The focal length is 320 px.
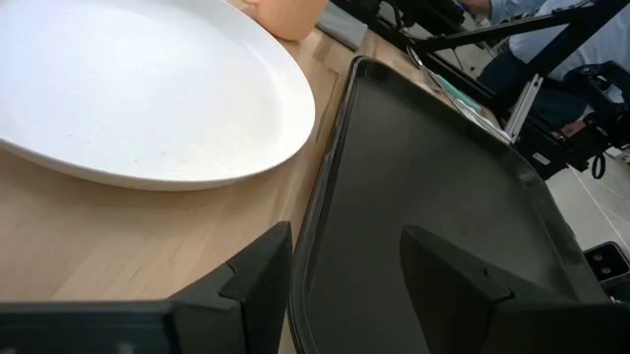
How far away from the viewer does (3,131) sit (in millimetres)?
137

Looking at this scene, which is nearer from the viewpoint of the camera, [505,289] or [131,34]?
[505,289]

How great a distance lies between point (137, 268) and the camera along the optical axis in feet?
0.459

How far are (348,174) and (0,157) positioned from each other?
0.201m

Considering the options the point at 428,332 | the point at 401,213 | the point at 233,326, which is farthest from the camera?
the point at 401,213

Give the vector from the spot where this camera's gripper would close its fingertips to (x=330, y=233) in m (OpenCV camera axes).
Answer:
(-0.002, 0.015, 0.097)

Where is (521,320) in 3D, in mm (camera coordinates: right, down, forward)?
(34, 23, 52)

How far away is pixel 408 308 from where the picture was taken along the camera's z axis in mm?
200

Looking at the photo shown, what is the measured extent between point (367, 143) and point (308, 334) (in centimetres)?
18.6

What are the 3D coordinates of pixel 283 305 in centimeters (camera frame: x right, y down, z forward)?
(-1.0, 3.5, 8.9)

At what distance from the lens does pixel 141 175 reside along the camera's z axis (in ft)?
0.471

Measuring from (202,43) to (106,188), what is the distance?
15.2 cm

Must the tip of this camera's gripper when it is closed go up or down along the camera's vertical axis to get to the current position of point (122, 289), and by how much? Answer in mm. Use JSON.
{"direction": "down", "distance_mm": 27}

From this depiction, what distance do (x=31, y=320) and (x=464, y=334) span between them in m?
0.073

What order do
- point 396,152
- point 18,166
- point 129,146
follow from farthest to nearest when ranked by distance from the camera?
point 396,152 → point 129,146 → point 18,166

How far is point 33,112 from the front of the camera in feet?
0.517

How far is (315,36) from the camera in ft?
1.204

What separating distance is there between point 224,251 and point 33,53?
6.10 inches

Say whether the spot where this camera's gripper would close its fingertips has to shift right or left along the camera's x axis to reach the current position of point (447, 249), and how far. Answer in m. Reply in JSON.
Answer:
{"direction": "right", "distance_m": 0.024}

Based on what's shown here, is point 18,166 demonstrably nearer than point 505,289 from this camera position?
No

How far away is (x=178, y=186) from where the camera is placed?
0.152 meters

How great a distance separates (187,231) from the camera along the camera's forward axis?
161 mm

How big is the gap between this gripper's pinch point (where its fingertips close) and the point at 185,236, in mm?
91

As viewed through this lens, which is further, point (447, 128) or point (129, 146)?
point (447, 128)

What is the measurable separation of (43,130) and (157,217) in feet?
0.230

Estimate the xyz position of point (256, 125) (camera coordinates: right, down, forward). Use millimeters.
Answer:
(-44, -40, 230)

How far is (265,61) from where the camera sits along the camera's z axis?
0.932 ft
